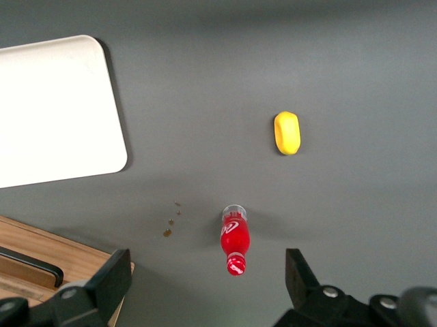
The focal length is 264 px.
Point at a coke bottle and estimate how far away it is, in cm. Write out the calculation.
Pixel: (234, 239)
Endpoints: (220, 240), (250, 240)
Span in the image = 250 - 220 = 30 px
Actual span ~ 5.1 cm
Depth = focal length * actual span / span in the image = 264 * 5.1 / 30 = 44.9 cm
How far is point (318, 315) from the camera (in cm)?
7.9
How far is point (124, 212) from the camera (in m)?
0.570
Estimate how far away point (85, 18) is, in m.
0.480
